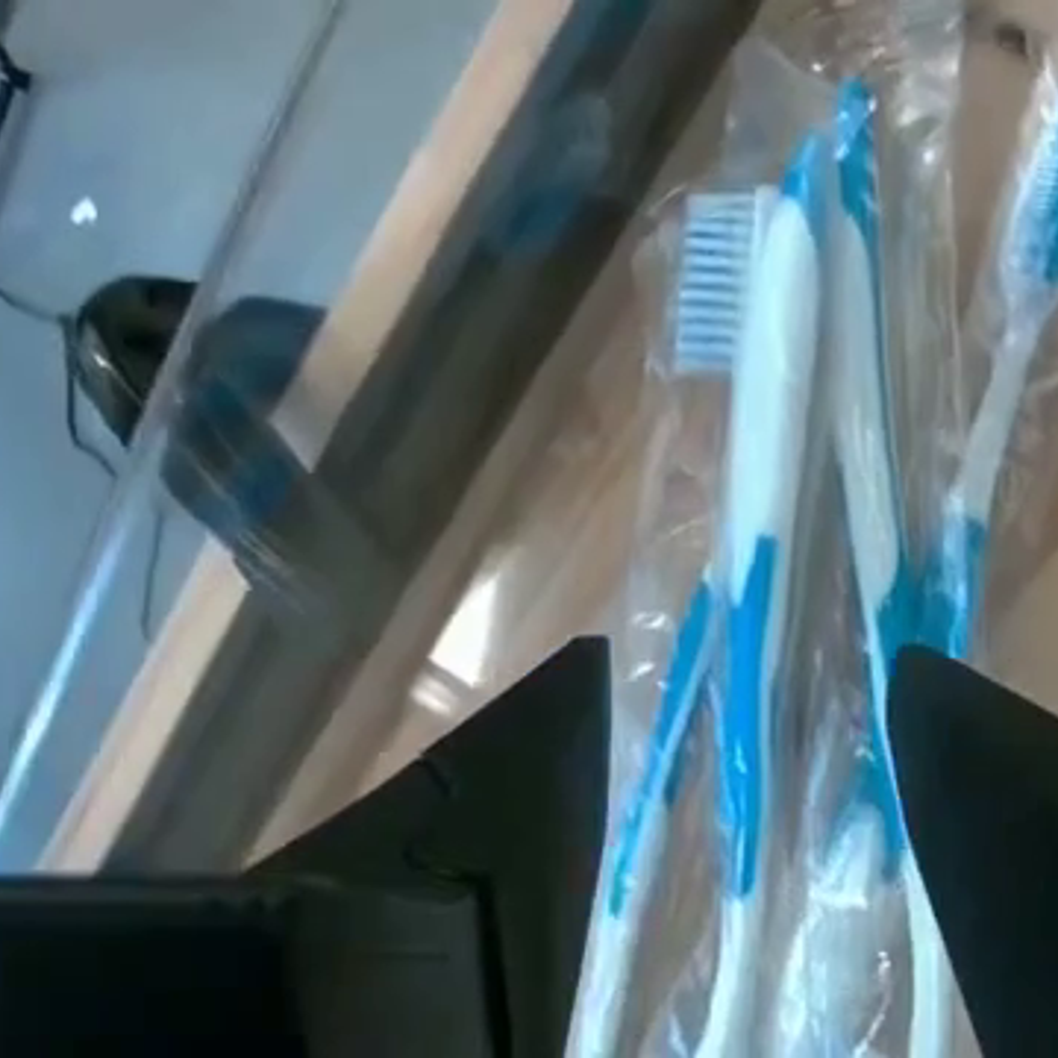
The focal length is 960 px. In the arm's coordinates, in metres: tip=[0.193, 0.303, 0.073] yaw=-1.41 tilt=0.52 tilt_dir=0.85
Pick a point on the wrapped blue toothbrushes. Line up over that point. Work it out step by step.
Wrapped blue toothbrushes: pixel (736, 677)
Going straight down, the gripper lands at: (834, 667)
Offset right in the picture ~ -0.015 m
Offset up in the picture ~ -0.002 m
Picture right, in the arm's axes = (cos(yaw), sin(yaw)) = (cos(-1.41), sin(-1.41)) = (0.160, -0.987)
Picture up, in the arm's axes = (-sin(yaw), cos(yaw)) = (0.987, 0.160)
Move = offset right * picture right + offset up * picture up = -0.015 * (0.160, -0.987) + (-0.002) * (0.987, 0.160) = (-0.004, 0.014) m
Target = tip + move = (0.193, 0.303) + (-0.004, 0.014) = (0.189, 0.317) m
Length of the move = sqrt((-0.004)**2 + 0.014**2) = 0.015 m
Lined up before the move (within 0.02 m)? 0.015 < 0.02, so yes
